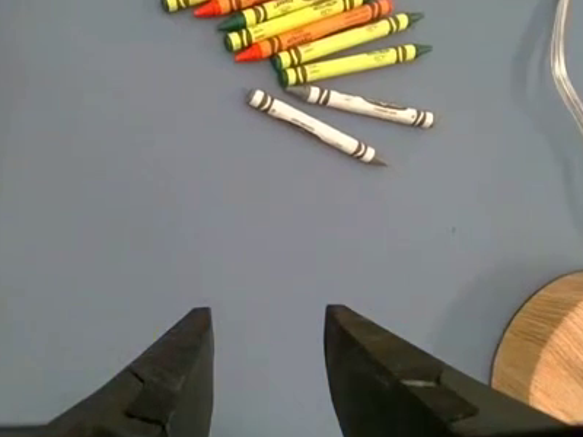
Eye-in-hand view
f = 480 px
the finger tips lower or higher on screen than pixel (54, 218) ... lower
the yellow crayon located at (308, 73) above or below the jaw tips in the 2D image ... above
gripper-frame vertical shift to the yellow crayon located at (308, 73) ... up by 2.2 inches
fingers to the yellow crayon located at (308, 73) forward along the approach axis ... 6.9 inches
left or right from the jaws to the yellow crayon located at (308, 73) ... right
